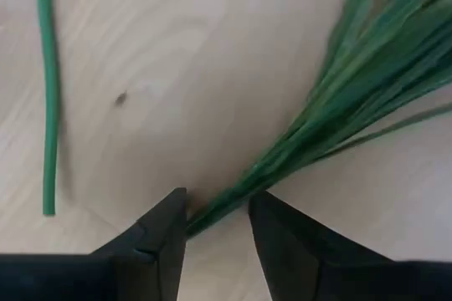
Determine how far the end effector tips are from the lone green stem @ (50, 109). 7.4 cm
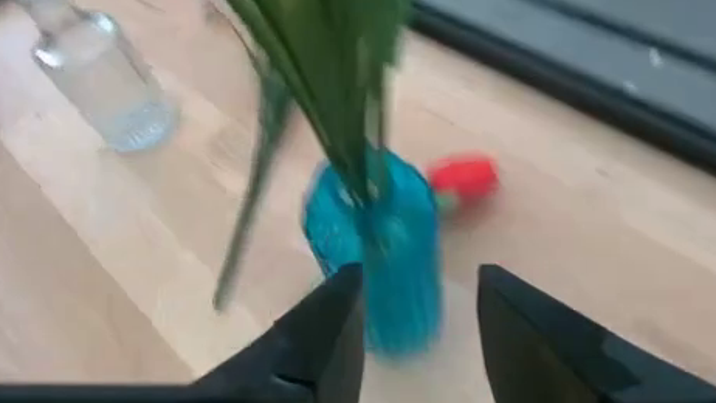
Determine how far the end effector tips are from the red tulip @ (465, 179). 20.0 cm
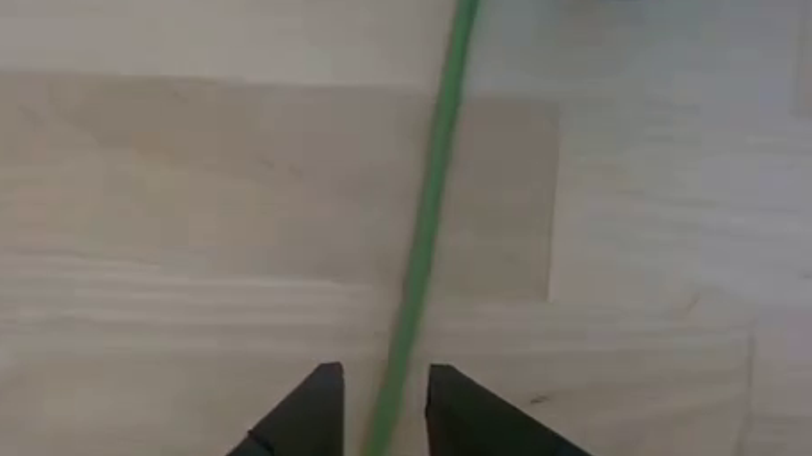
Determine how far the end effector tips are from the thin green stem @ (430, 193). 5.1 cm
